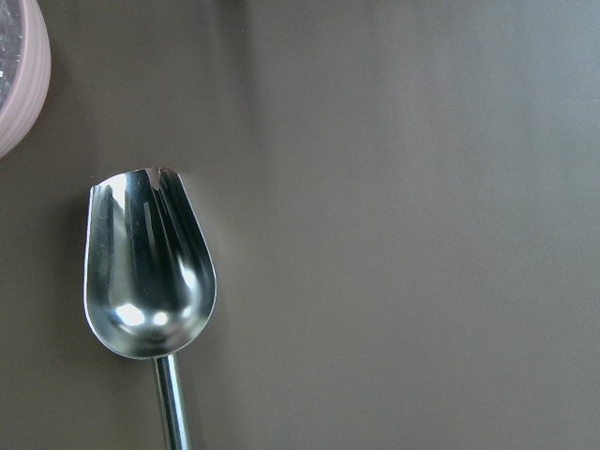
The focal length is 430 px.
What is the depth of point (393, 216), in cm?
36.8
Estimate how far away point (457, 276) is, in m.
0.372
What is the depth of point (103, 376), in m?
0.356
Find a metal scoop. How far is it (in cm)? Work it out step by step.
Position in the image: (148, 291)
Edges: (85, 308), (212, 308)
Size in pixels = 212 − 85 = 127 px
Real size ≈ 9.1 cm
Depth = focal length × real size ÷ size in pixels = 430 × 9.1 ÷ 127 = 30.8 cm
